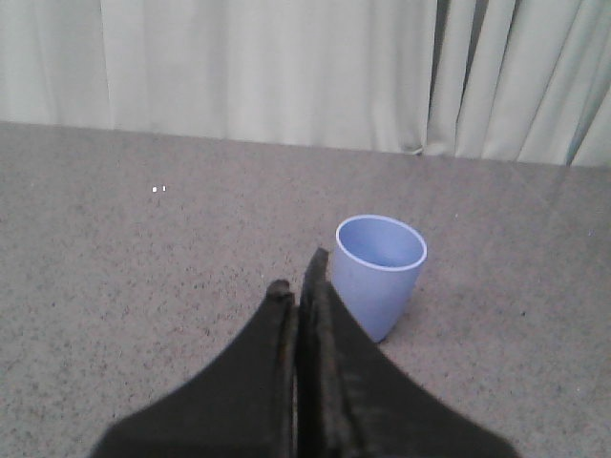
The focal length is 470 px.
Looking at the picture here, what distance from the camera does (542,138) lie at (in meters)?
0.834

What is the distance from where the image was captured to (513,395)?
1.346ft

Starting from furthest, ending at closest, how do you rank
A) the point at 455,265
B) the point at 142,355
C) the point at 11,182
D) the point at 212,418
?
the point at 11,182 → the point at 455,265 → the point at 142,355 → the point at 212,418

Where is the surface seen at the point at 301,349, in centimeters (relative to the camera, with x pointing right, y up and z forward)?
(-0.1, -3.2, 10.7)

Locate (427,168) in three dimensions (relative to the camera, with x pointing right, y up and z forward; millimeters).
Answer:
(201, 66, 780)

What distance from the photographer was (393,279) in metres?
0.373

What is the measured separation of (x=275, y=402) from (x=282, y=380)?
12mm

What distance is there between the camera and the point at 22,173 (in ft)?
2.046

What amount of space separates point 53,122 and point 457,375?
27.30 inches

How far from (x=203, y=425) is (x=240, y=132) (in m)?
0.749

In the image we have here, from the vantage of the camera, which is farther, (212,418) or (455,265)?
(455,265)

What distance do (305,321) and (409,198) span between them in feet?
1.959

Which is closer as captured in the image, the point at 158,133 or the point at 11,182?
the point at 11,182

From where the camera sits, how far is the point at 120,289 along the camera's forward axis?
0.464 meters

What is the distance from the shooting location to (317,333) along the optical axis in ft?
0.307

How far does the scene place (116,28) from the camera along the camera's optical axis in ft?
2.230

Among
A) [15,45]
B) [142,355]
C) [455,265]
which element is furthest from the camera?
[15,45]

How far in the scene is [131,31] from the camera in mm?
683

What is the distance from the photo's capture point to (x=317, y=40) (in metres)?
0.709

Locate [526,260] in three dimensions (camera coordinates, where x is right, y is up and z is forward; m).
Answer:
(0.274, -0.065, 0.587)

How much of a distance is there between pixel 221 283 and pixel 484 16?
1.833 feet

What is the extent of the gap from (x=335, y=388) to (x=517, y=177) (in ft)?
2.618
